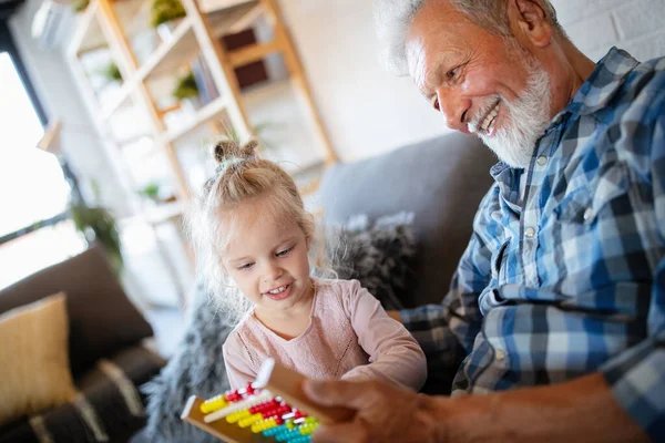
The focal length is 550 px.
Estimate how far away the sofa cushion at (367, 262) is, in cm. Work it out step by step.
Endpoints: (396, 213), (395, 309)
True size ≈ 26.0 cm
Apparent size = √((396 − 395)² + (309 − 213)²) = 96 px
Distance = focal length × true size / apparent size = 550 × 26.0 / 96 = 149.0 cm
